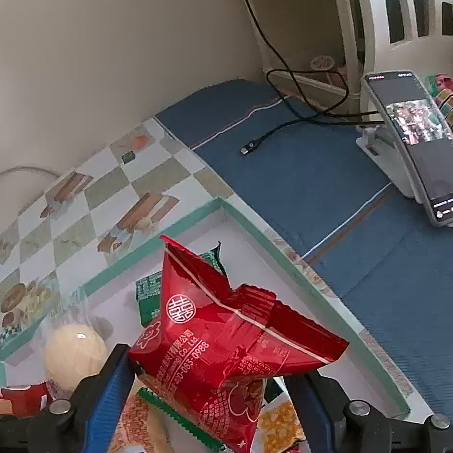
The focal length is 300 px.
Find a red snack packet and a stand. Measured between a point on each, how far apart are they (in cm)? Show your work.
Red snack packet: at (224, 345), depth ≈ 8.7 cm
Stand: at (385, 156), depth ≈ 25.8 cm
Difference across the image ≈ 23.9 cm
Depth difference = 25.8 - 8.7 = 17.1 cm
Straight-line distance = √(difference across the image² + depth difference²) = √(23.9² + 17.1²) = 29.4 cm
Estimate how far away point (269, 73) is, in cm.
43.5
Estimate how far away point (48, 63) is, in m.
0.319
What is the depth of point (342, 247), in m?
0.228
